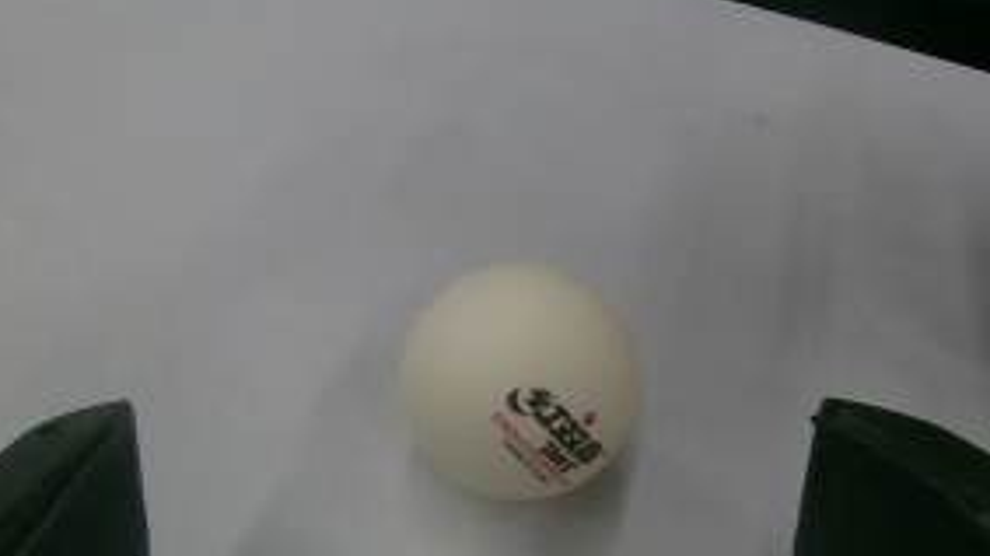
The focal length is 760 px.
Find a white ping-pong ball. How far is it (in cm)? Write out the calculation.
Pixel: (519, 354)
Edge pixels: (400, 381), (638, 381)
Apparent span = 638 - 400 = 238 px
True span ~ 3.7 cm
Distance from the camera = focal length * true span / apparent span = 760 * 3.7 / 238 = 11.8 cm
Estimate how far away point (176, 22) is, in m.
0.242
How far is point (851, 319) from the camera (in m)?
0.180
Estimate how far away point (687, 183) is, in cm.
20.9
